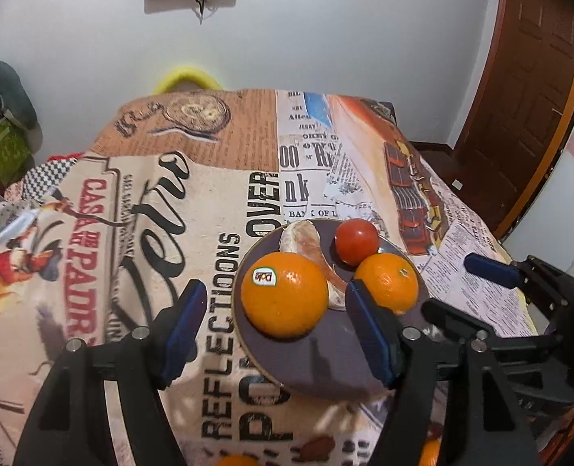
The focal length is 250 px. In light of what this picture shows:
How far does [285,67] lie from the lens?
3.476 feet

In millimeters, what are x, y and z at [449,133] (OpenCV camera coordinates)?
(1484, -870, 1773)

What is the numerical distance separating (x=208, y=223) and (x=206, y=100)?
11.90 inches

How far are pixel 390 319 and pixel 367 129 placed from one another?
43.9 centimetres

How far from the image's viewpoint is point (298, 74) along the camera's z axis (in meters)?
1.105

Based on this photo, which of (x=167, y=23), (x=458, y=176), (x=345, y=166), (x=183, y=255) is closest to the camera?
(x=183, y=255)

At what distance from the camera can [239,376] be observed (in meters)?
0.177

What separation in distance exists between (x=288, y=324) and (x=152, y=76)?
1.234m

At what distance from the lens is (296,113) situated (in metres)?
0.462

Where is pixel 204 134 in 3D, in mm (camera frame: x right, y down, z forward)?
(-138, -164, 378)

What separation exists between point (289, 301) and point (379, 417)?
0.441 feet

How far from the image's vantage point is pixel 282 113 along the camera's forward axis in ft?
1.510

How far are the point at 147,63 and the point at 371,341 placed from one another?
1284 millimetres

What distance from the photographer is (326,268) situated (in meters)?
0.240

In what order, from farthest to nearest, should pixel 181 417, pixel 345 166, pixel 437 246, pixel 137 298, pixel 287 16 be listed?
pixel 287 16 > pixel 345 166 > pixel 437 246 > pixel 137 298 > pixel 181 417

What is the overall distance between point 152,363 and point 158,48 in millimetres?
1248

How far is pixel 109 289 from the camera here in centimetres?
19.5

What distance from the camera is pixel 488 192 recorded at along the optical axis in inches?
60.86

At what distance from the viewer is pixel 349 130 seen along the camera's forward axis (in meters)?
0.437

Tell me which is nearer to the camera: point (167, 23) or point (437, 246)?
point (437, 246)

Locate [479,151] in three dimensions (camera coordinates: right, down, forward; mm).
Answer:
(1611, -647, 1540)

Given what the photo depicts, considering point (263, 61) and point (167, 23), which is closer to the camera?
point (167, 23)

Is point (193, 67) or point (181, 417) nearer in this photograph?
point (181, 417)
